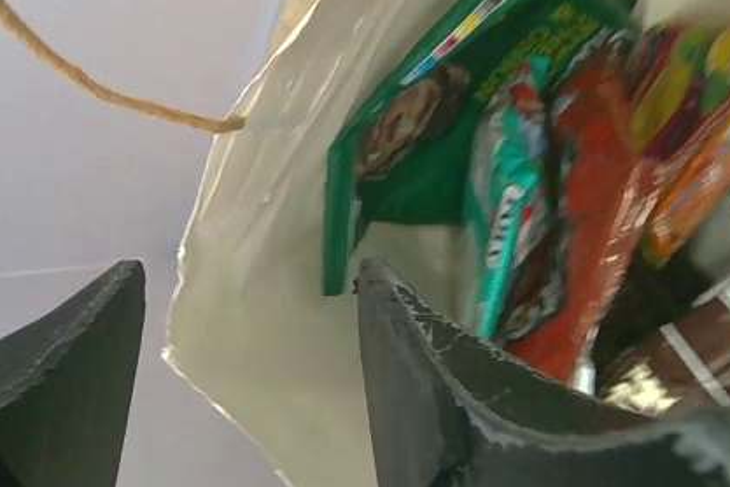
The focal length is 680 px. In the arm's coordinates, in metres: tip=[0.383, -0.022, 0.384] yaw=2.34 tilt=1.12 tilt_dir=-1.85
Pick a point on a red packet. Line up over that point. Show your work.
Red packet: pixel (594, 207)
Spot straight below the gripper: (570, 242)
Offset right in the image ≈ 0.013 m
Offset up in the image ≈ 0.014 m
Image right, in the arm's axes = (cos(yaw), sin(yaw)) = (cos(2.34), sin(2.34)) = (-0.696, 0.718)
Image up, in the arm's axes = (-sin(yaw), cos(yaw)) = (-0.718, -0.696)
Move = offset right × image right + offset up × image up = 0.013 × (-0.696, 0.718) + 0.014 × (-0.718, -0.696) = (-0.019, 0.000) m
Target = tip + move = (0.383, -0.022) + (-0.019, 0.000) = (0.364, -0.022) m
Length of the move = √((-0.019)² + 0.000²) = 0.019 m
Already lined up (within 0.02 m)? 0.019 < 0.02, so yes
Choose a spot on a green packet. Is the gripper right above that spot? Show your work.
Green packet: pixel (454, 102)
Spot straight below the gripper: (570, 242)
Offset right in the image ≈ -0.092 m
Offset up in the image ≈ 0.071 m
Image right, in the arm's axes = (cos(yaw), sin(yaw)) = (cos(2.34), sin(2.34)) = (-0.696, 0.718)
Image up, in the arm's axes = (-sin(yaw), cos(yaw)) = (-0.718, -0.696)
Move = offset right × image right + offset up × image up = -0.092 × (-0.696, 0.718) + 0.071 × (-0.718, -0.696) = (0.013, -0.115) m
Target = tip + move = (0.383, -0.022) + (0.013, -0.115) = (0.396, -0.137) m
Length of the move = √(0.013² + (-0.115)²) = 0.116 m
Lined up (within 0.02 m)? 0.116 ≥ 0.02, so no
